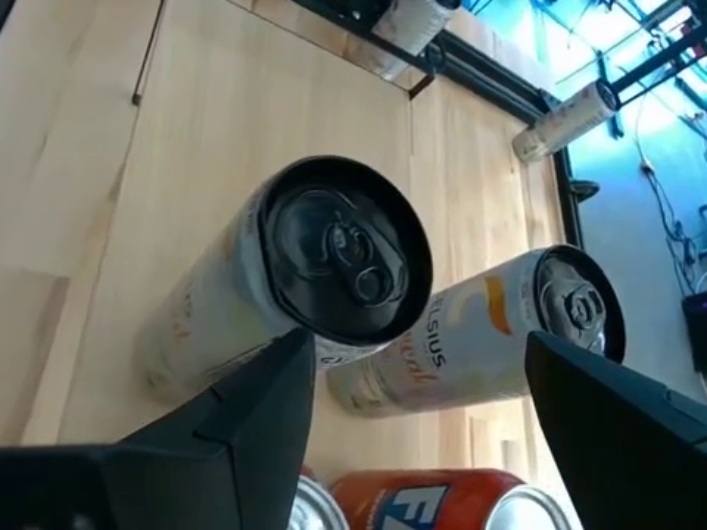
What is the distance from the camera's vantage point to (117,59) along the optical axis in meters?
0.445

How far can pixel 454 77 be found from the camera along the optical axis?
0.722m

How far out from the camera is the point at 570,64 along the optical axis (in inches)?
119.68

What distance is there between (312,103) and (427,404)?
0.232m

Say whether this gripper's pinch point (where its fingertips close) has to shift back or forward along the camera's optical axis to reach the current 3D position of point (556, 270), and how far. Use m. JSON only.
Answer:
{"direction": "forward", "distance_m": 0.071}

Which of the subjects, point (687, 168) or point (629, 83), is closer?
point (629, 83)

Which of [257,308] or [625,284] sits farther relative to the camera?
[625,284]

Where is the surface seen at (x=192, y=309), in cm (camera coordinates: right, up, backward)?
(-5.3, -1.5, -16.4)

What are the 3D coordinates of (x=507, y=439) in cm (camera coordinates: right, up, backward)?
(17.9, -20.2, -54.0)

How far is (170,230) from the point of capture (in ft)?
0.874

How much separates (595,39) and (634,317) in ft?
6.883

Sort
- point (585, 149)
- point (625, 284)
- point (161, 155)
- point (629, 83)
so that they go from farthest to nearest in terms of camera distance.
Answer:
point (629, 83)
point (585, 149)
point (625, 284)
point (161, 155)

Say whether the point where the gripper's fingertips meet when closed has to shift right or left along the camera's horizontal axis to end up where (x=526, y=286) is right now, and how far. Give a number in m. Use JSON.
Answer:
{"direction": "right", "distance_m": 0.045}

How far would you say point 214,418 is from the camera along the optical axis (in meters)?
0.066

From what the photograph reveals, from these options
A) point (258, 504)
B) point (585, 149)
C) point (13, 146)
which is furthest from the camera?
point (585, 149)

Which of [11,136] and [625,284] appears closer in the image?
[11,136]

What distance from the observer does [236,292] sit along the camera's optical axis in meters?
0.129

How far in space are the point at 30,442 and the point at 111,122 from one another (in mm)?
257

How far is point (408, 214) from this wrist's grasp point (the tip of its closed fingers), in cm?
4.7

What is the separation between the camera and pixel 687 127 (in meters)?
3.970

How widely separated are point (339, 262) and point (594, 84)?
661mm

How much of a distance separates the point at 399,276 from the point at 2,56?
0.423m

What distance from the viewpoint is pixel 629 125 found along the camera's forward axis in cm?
328.9

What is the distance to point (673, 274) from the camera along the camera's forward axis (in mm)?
2880

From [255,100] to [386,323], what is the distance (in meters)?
0.246

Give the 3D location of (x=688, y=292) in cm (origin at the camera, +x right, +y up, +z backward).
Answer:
(216.2, -17.6, -290.7)

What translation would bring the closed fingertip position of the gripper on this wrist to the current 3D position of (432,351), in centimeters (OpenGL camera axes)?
(1.6, -1.9, -10.0)
